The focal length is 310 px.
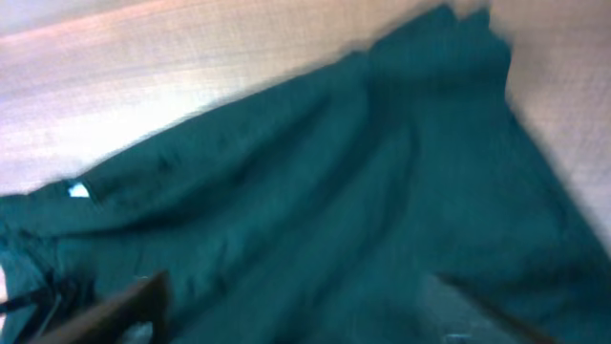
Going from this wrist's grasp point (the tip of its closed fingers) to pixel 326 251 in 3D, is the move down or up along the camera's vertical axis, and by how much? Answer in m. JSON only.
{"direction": "down", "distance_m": 0.025}

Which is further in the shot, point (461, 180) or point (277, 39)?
point (277, 39)

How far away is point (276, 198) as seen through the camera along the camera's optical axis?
246 millimetres

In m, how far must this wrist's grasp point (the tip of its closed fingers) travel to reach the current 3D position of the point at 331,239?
0.139

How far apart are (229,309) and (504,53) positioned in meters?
0.276

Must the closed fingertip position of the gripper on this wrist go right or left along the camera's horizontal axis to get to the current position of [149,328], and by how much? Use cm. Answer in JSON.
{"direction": "left", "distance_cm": 3.9}

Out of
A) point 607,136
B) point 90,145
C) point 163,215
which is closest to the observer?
point 607,136

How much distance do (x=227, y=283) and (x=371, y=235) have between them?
121 mm

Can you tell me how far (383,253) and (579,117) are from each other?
0.156 metres

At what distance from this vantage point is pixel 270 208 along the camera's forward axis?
0.804 feet

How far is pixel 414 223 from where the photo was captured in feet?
0.712

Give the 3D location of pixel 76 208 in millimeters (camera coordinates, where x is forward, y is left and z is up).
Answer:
(307, 226, -38)

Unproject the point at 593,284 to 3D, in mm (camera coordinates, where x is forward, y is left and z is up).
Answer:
(178, -168, -66)

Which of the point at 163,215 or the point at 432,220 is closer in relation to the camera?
the point at 432,220

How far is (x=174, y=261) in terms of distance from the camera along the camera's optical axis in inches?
10.54

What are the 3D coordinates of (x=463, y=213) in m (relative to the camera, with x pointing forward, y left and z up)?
(0.209, -0.109, -0.029)

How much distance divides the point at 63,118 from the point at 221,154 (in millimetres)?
247

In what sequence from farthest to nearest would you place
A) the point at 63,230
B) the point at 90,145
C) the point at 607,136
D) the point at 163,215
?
the point at 90,145 → the point at 63,230 → the point at 163,215 → the point at 607,136

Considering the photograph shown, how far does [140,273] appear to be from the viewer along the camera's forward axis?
0.913 ft

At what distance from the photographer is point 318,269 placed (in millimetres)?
228

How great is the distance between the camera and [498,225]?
0.201 metres

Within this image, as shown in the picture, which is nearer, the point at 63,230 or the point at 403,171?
the point at 403,171

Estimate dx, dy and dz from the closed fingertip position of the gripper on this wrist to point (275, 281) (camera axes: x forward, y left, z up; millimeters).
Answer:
(142, 21, -50)

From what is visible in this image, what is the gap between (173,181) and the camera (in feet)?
0.908

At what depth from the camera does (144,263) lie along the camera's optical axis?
0.921 ft

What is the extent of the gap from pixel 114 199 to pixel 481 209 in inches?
12.30

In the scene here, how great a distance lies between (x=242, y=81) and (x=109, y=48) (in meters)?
0.194
